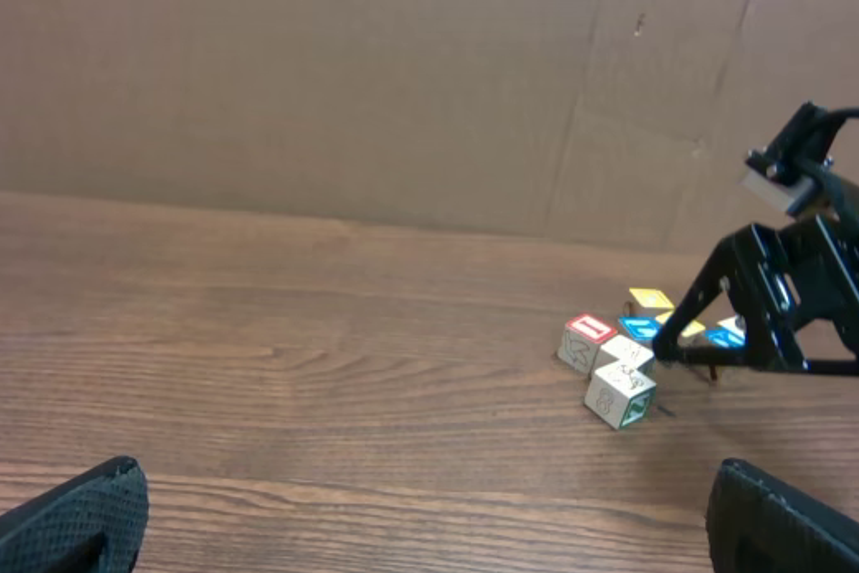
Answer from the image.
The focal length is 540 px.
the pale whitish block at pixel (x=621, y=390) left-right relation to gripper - Right
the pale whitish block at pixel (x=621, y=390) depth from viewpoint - 34.8 centimetres
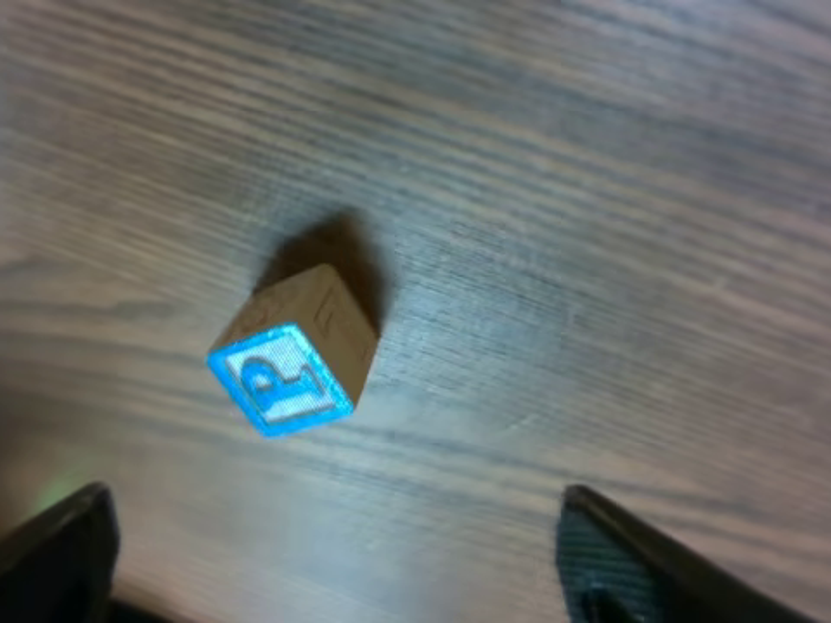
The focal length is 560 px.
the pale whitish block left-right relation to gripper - Left
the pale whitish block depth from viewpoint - 13.2 centimetres
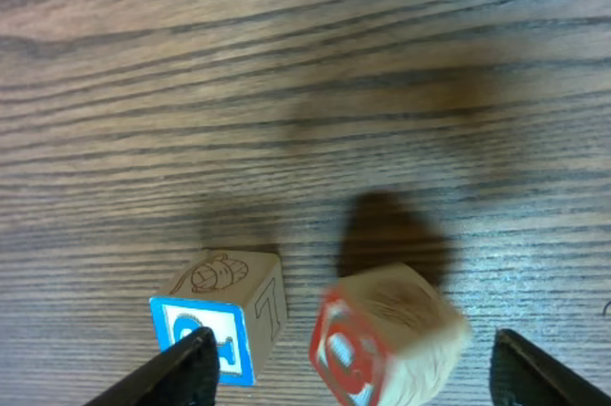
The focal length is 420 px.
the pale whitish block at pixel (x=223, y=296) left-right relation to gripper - Left
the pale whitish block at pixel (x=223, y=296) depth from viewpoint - 11.9 centimetres
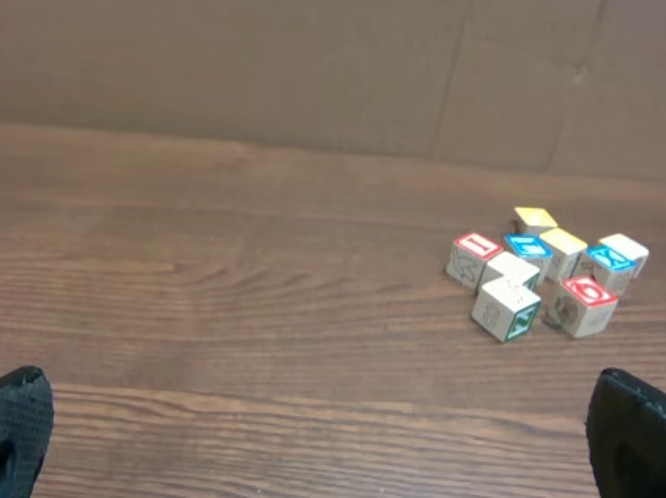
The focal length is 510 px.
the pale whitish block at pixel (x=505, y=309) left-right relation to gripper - Right
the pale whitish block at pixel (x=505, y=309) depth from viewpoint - 34.8 centimetres
